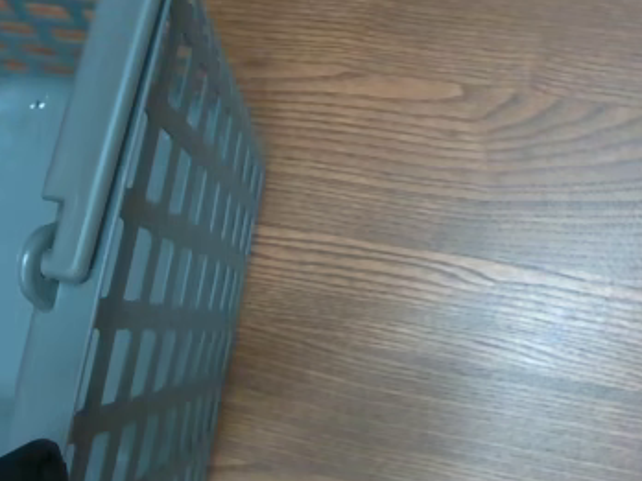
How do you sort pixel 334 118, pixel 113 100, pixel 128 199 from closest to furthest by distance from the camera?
pixel 113 100, pixel 128 199, pixel 334 118

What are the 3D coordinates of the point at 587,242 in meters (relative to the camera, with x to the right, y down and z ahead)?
(0.181, 0.001, 0.392)

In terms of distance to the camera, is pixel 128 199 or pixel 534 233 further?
pixel 534 233

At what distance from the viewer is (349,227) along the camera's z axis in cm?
42.1

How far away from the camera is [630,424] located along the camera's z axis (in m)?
0.368

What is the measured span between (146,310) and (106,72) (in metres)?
0.097

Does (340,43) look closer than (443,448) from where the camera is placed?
No

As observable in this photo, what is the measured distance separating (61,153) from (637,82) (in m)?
0.388

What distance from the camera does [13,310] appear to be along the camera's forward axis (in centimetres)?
44.7

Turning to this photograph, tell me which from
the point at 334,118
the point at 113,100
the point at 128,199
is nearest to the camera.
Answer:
the point at 113,100

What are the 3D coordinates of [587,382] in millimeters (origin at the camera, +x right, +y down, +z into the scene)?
(176, 93, 377)

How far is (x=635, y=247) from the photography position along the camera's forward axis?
0.386 metres

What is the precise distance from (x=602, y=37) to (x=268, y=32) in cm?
24.2

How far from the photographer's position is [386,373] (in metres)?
0.400

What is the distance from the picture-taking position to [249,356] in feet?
1.370

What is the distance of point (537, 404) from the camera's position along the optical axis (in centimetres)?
38.0

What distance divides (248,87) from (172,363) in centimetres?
24.3

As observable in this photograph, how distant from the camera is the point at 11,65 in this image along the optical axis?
1.499 ft

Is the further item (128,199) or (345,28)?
(345,28)

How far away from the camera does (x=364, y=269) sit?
16.30 inches

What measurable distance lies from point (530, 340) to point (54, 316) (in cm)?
31.3

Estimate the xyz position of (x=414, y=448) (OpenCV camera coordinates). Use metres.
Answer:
(0.062, 0.138, 0.389)

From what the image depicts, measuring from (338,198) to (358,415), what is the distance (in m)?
0.151
